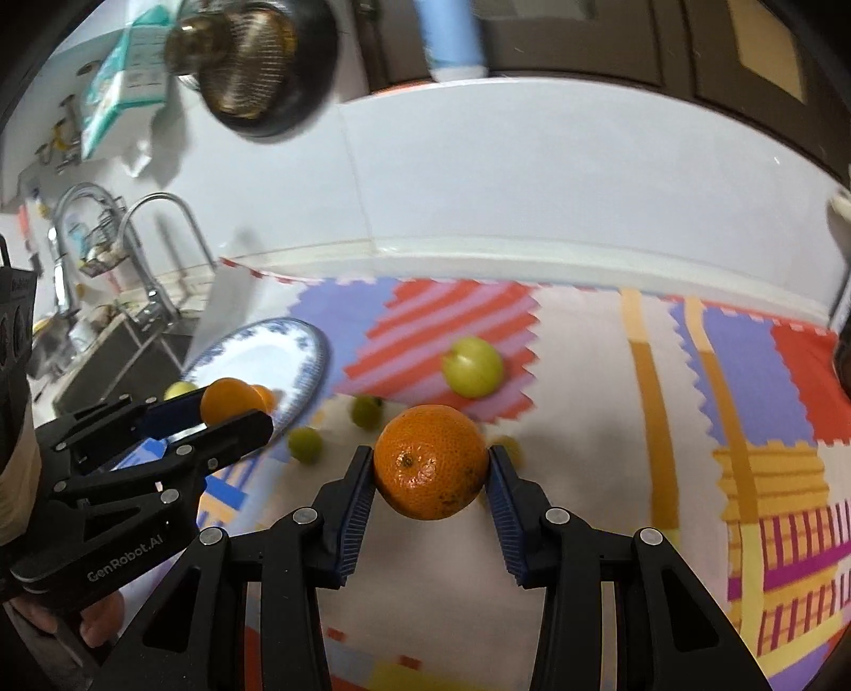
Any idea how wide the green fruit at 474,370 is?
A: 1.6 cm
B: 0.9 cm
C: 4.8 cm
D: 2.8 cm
C
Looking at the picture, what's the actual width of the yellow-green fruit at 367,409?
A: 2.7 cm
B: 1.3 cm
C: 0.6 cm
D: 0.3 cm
A
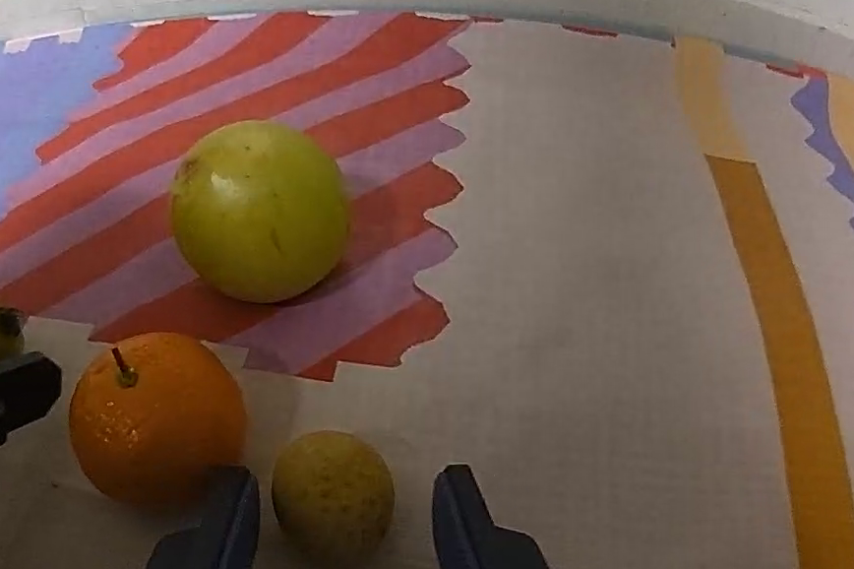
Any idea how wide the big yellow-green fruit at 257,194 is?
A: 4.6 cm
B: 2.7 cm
A
